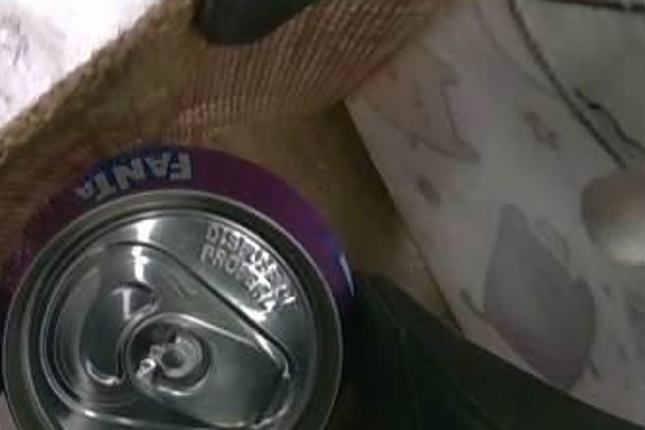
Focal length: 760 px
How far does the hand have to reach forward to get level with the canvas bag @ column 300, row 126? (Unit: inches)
3.2 in.
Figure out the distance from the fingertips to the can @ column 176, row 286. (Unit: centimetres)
3.8 cm.
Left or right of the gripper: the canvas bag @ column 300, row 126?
Right.
